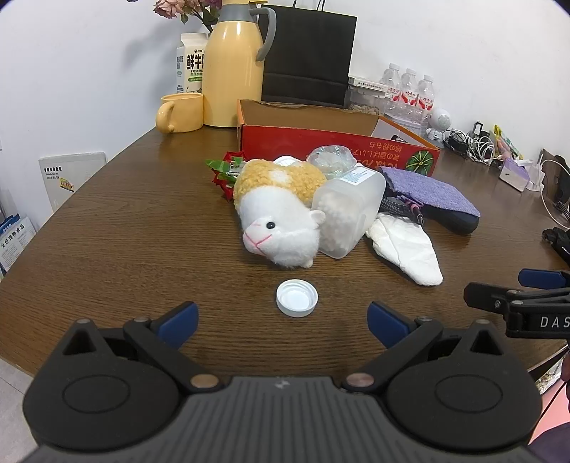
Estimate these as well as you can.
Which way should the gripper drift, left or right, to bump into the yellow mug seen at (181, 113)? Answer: left
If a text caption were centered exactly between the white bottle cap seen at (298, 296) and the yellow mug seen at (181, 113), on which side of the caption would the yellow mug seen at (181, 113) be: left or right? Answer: left
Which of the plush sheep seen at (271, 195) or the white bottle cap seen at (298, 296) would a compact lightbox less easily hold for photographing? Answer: the plush sheep
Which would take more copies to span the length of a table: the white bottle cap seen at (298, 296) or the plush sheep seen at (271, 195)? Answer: the white bottle cap
